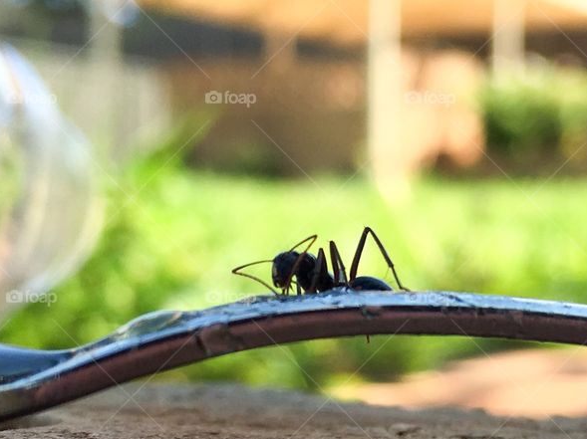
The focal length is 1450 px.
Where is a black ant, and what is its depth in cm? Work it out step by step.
Location: (317, 269)
Edge pixels: (231, 271), (393, 267)
Size in the image = sqrt((393 - 231)^2 + (271 - 267)^2) = 162 px
True size ≈ 1.2 cm
Distance from the camera = focal length * true size / size in the image = 1450 * 1.2 / 162 = 10.7 cm
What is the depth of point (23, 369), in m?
0.092
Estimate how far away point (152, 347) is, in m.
0.087
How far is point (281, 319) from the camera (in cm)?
8.5
